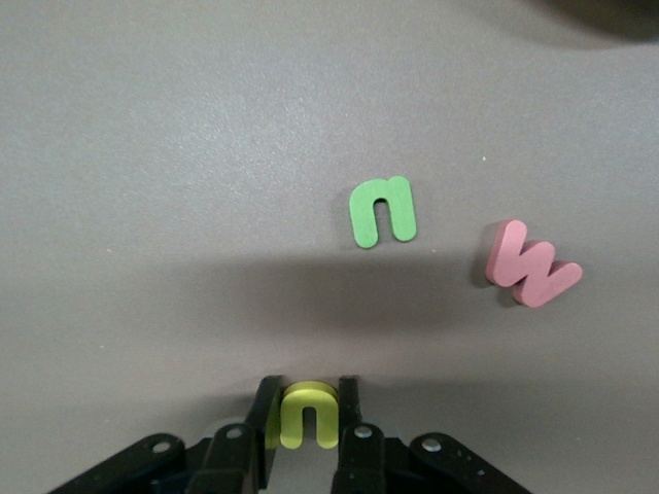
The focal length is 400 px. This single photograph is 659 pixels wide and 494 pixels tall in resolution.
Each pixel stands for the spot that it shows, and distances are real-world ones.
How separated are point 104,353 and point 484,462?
14.0cm

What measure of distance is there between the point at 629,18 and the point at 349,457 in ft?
0.601

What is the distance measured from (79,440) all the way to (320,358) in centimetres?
10.3

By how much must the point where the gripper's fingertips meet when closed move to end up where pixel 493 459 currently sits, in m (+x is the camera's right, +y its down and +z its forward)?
(0.078, 0.025, 0.001)

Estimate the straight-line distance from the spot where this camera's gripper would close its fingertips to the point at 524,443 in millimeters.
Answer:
92

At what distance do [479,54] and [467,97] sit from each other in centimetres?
1.6

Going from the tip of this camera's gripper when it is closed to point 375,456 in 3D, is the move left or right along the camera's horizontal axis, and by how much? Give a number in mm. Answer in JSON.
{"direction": "right", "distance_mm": 22}

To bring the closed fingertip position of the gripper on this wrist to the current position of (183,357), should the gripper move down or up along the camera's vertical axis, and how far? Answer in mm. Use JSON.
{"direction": "up", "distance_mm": 20}

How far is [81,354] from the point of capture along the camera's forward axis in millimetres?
156

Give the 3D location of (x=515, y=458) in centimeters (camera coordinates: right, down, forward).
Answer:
(7.6, 8.7, 16.6)

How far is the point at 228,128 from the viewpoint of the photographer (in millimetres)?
149

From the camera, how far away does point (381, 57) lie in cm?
14.8

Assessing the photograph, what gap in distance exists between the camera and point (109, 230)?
0.496ft

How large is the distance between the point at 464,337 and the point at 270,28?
14.0 centimetres

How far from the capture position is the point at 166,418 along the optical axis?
159 millimetres

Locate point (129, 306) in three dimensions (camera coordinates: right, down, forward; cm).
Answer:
(-7.9, 2.1, 15.4)

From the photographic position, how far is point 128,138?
14.8 centimetres

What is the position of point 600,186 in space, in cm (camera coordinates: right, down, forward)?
(10.5, -2.5, 15.5)

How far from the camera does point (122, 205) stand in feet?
0.494

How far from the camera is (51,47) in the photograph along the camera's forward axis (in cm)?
14.4

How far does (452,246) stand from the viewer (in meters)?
0.156

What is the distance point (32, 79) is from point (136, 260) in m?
0.075
